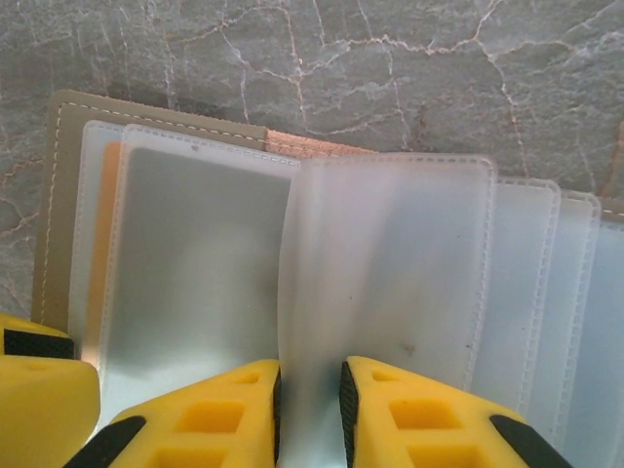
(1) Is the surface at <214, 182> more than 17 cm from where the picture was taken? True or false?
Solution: False
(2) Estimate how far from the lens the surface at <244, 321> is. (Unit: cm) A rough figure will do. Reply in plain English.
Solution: From where the picture was taken, the surface at <244, 321> is about 9 cm away.
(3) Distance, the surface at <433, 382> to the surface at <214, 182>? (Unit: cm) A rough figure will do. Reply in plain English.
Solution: Measured in 3D, the distance from the surface at <433, 382> to the surface at <214, 182> is 7 cm.
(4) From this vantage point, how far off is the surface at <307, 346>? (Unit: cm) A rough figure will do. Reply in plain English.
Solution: From where the picture was taken, the surface at <307, 346> is about 9 cm away.
